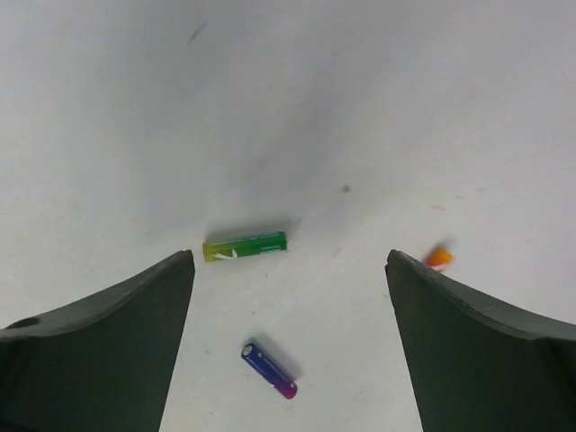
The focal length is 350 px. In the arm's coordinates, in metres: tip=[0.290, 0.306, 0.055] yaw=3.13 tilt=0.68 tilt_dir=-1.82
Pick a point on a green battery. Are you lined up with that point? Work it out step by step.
Green battery: at (263, 243)
Spot straight below the gripper: (276, 235)
Error right in the image ≈ -0.007 m
Error up in the image ≈ -0.003 m
Image right, in the arm's axes = (cos(yaw), sin(yaw)) = (cos(3.13), sin(3.13)) = (-1.000, 0.012)
Image up, in the arm's axes = (-sin(yaw), cos(yaw)) = (-0.012, -1.000)
Move = error right · image right + error up · image up = -0.007 · (-1.000, 0.012) + (-0.003) · (-0.012, -1.000) = (0.007, 0.003) m
Goal = tip + move = (0.290, 0.306) + (0.007, 0.003) = (0.297, 0.309) m
Length of the move = √(0.007² + 0.003²) = 0.008 m
Lined up (within 0.02 m)? 0.008 < 0.02, so yes
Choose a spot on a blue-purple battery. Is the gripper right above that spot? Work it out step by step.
Blue-purple battery: at (253, 355)
Spot straight below the gripper: (276, 235)
Error right in the image ≈ -0.014 m
Error up in the image ≈ -0.070 m
Image right, in the arm's axes = (cos(yaw), sin(yaw)) = (cos(3.13), sin(3.13)) = (-1.000, 0.012)
Image up, in the arm's axes = (-sin(yaw), cos(yaw)) = (-0.012, -1.000)
Move = error right · image right + error up · image up = -0.014 · (-1.000, 0.012) + (-0.070) · (-0.012, -1.000) = (0.015, 0.070) m
Goal = tip + move = (0.290, 0.306) + (0.015, 0.070) = (0.305, 0.376) m
Length of the move = √(0.015² + 0.070²) = 0.072 m
Lined up (within 0.02 m)? 0.072 ≥ 0.02, so no
